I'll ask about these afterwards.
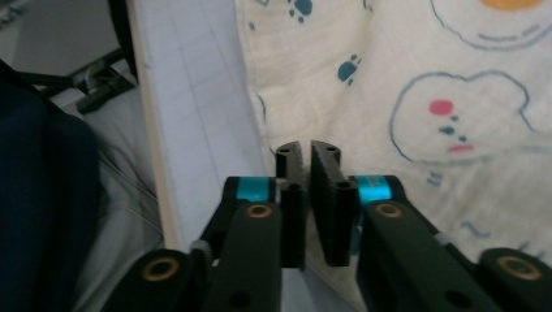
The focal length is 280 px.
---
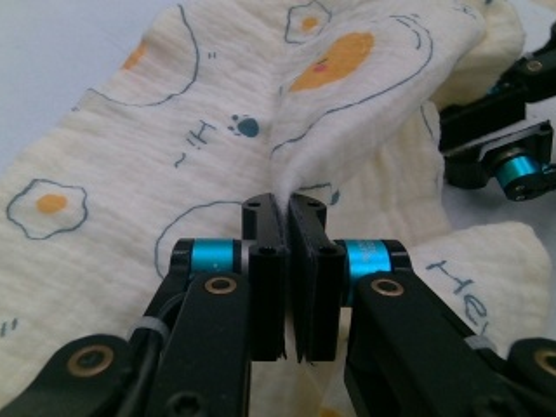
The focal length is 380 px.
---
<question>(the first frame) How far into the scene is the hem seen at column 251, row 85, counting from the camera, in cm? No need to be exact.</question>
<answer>around 17 cm</answer>
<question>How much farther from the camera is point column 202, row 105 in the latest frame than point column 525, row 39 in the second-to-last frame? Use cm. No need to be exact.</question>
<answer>5 cm</answer>
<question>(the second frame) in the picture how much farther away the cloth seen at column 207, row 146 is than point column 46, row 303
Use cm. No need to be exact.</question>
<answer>around 5 cm</answer>
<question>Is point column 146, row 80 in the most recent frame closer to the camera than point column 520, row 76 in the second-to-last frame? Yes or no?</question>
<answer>no</answer>
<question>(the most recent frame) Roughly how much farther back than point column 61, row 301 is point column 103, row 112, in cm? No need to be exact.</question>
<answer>around 5 cm</answer>
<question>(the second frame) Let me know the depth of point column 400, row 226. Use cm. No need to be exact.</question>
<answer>around 15 cm</answer>
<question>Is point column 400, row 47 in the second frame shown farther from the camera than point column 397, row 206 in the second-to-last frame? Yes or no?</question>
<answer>yes</answer>
